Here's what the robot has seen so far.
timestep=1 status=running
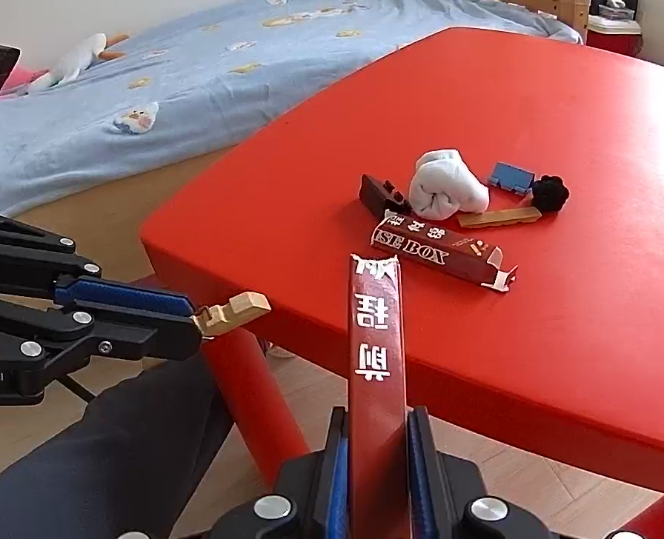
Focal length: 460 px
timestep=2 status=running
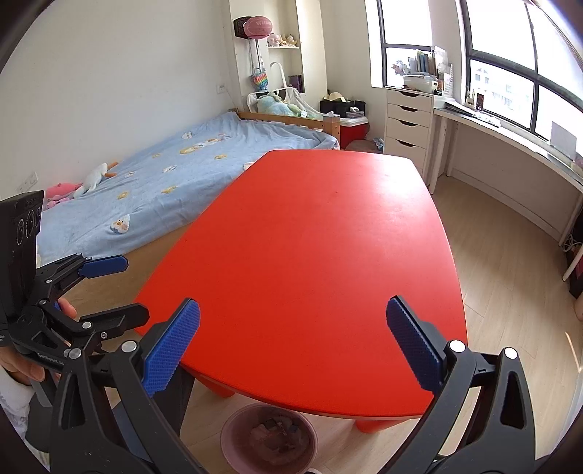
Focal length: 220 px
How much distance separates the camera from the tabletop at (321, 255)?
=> Approximately 35.9 cm
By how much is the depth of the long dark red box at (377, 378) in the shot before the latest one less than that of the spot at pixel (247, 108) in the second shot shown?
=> 143.6 cm
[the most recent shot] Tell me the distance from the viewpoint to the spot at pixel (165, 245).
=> Approximately 68.9 cm
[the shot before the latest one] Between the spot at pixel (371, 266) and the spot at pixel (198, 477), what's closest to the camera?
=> The spot at pixel (371, 266)
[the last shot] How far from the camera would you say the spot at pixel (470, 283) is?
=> Approximately 75.9 cm
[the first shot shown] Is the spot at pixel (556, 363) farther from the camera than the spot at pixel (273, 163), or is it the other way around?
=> The spot at pixel (273, 163)
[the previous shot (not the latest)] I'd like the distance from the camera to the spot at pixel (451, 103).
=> Approximately 46.4 cm
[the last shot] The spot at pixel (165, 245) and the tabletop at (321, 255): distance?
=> Approximately 58.2 cm
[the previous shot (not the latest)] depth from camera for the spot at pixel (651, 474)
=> Approximately 17.2 cm
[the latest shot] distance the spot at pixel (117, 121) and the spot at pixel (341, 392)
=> Approximately 191.1 cm
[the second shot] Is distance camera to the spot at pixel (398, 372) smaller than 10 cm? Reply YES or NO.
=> NO
